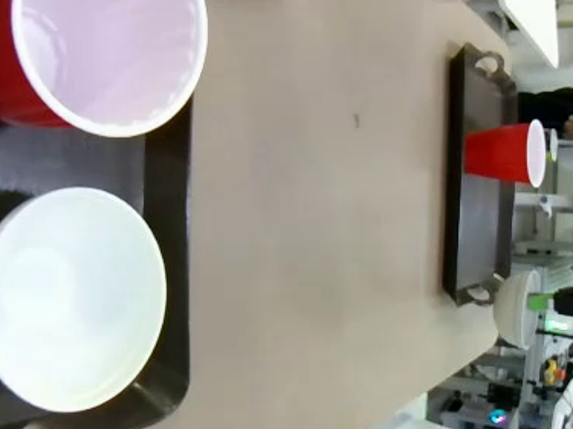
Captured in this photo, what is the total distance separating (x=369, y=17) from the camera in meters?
0.58

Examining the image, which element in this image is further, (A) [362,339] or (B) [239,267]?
(A) [362,339]

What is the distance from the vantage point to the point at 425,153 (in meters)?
0.71

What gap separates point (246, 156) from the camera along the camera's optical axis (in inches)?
17.29

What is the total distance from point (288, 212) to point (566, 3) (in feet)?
13.29

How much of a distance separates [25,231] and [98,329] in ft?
0.24

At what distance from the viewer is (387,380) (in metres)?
0.65

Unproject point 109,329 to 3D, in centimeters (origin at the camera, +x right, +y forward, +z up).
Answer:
(-10.4, 30.6, -6.4)

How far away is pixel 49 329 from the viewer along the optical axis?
299 millimetres

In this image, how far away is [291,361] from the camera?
1.623ft

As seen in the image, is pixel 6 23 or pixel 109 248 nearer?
pixel 6 23

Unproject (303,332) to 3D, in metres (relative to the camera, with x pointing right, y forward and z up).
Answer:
(0.015, 0.507, -0.109)

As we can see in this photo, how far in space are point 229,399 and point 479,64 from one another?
666 millimetres

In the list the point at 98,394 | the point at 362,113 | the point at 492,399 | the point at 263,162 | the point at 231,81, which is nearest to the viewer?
the point at 98,394

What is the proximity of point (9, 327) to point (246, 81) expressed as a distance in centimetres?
25.8

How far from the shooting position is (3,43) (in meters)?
0.19

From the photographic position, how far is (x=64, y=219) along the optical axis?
0.923ft

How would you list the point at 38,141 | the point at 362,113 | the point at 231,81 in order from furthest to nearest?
the point at 362,113, the point at 231,81, the point at 38,141

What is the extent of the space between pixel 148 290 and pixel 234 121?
6.67 inches

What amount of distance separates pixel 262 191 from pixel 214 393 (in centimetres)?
16.7

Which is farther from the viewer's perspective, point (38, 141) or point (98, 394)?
point (38, 141)

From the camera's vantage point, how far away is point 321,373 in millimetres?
534

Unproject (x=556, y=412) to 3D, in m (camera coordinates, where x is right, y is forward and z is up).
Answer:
(1.192, 2.137, -0.869)
